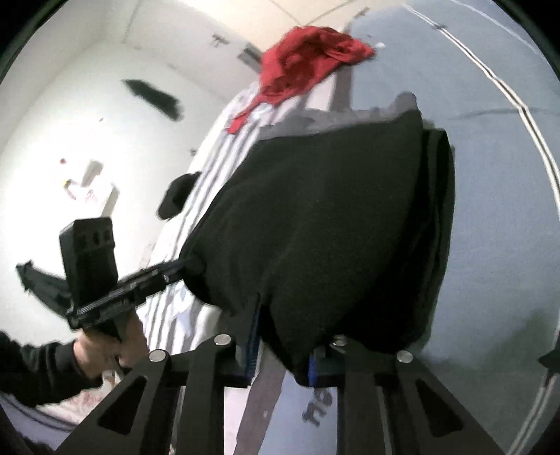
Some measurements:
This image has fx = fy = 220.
Question: Tell me the distance between the camera and the point at [167, 107]. (in mm)
Answer: ~1863 mm.

Question: Which one is less deep in the scene, the point at [422, 357] or the point at [125, 314]?
Answer: The point at [422, 357].

Question: By what amount is the point at [140, 98] deeper than the point at [433, 251] (mm)?
Answer: ~1526 mm.

Question: Does the point at [331, 420] lie beyond 66 mm of the camera? Reply YES or NO.
Answer: YES.

Question: The point at [443, 366] is how far from the camera (mm)?
Answer: ~91 mm.

Question: how far between the point at [167, 107] and the point at [443, 366]
(in mm)
Answer: ~2777 mm.

